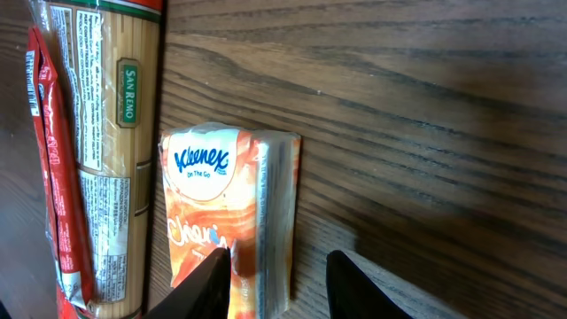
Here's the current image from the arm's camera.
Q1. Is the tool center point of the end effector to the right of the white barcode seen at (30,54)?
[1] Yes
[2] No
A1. 1

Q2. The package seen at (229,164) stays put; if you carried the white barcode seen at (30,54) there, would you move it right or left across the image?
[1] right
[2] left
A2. 1

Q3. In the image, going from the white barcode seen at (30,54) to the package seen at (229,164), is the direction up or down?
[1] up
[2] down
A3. 2

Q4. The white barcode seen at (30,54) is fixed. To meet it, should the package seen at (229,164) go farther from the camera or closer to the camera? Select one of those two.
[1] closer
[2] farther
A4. 2

